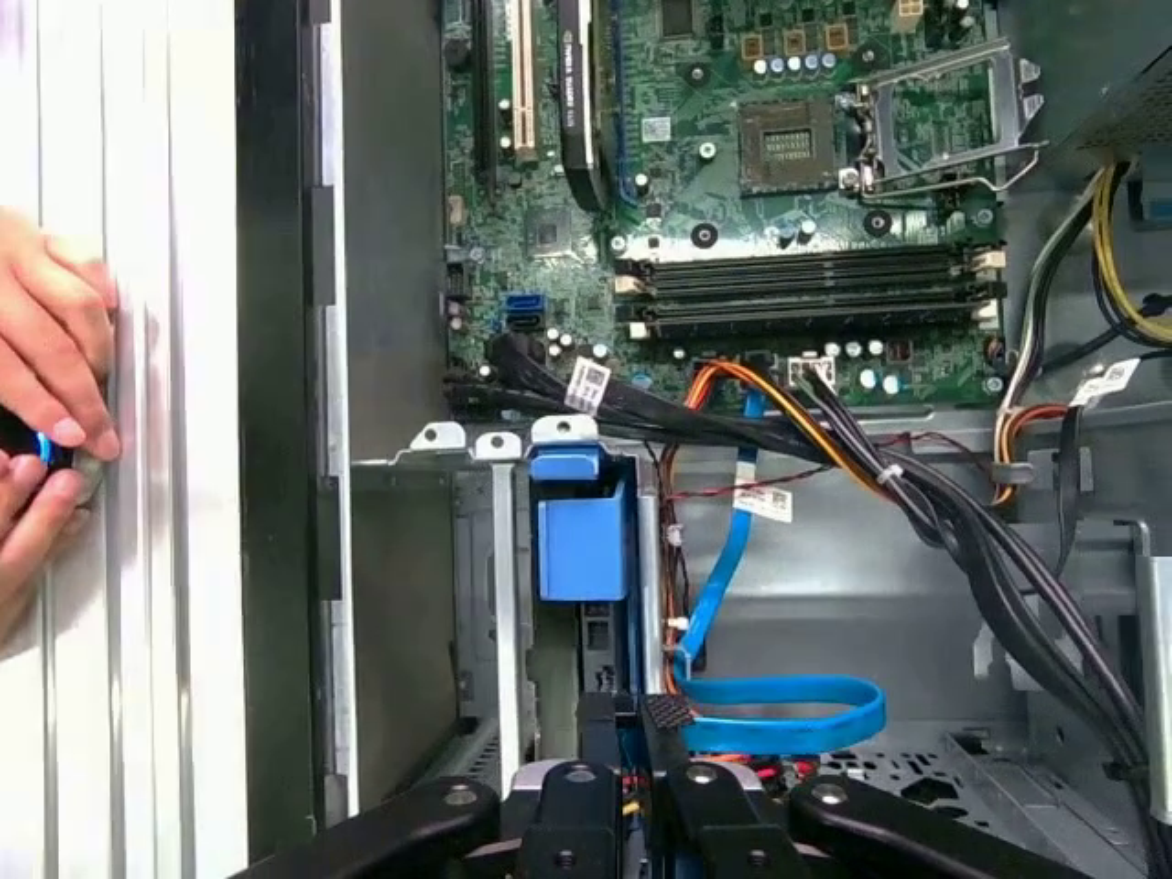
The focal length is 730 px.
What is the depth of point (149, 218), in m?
0.389
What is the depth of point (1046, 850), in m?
0.221
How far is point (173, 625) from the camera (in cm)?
37.7
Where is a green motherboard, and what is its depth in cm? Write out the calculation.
Location: (726, 132)
Edge pixels: (447, 203), (997, 203)
Span in the image = 997 - 447 = 550 px
Real span ~ 24.4 cm
Depth = focal length * real span / span in the image = 730 * 24.4 / 550 = 32.4 cm
